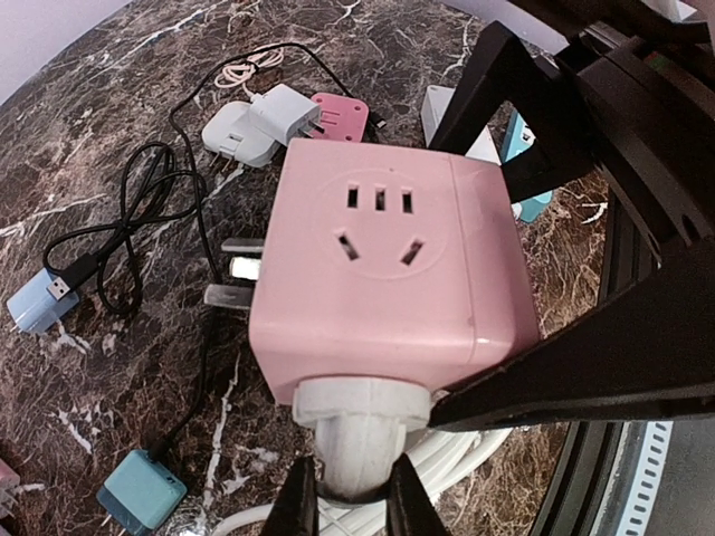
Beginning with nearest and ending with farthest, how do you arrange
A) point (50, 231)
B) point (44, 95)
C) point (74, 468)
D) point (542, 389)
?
1. point (542, 389)
2. point (74, 468)
3. point (50, 231)
4. point (44, 95)

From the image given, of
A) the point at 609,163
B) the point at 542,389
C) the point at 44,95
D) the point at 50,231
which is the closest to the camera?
the point at 542,389

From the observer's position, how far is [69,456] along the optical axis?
19.6 cm

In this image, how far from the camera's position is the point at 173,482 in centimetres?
19.0

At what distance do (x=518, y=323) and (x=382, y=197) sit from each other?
4.1 cm

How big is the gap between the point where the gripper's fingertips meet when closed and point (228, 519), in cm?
16.7

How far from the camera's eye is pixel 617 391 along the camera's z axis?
0.05 meters

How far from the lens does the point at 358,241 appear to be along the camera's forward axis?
3.10 inches

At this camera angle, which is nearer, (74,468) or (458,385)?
(458,385)

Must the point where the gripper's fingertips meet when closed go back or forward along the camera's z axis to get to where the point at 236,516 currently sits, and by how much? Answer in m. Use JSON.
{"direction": "forward", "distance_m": 0.107}

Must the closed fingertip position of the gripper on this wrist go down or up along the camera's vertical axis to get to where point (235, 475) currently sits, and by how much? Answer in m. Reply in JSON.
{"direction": "down", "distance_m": 0.075}

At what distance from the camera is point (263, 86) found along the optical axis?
0.35 metres

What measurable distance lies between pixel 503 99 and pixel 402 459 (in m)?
0.11

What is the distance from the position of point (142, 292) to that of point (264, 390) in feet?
0.38

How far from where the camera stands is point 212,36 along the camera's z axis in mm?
383

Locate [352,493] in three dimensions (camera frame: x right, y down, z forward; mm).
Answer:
(1, 50, 76)

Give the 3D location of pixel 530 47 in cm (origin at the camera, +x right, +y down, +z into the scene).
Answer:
(26.9, -32.8, 45.7)

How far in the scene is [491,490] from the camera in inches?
8.69

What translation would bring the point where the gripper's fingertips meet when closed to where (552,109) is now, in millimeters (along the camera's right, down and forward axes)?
(66, -107, 16)

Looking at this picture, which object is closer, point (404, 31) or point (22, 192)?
point (22, 192)

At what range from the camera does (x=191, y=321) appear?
0.815ft

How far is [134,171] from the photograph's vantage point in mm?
293

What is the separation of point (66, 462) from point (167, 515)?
0.09m

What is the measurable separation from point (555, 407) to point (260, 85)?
37.8cm

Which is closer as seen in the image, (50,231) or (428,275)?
(428,275)

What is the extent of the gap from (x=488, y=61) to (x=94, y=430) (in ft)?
0.98

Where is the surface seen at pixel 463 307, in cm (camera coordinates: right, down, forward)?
(2.3, 0.7, 7.3)
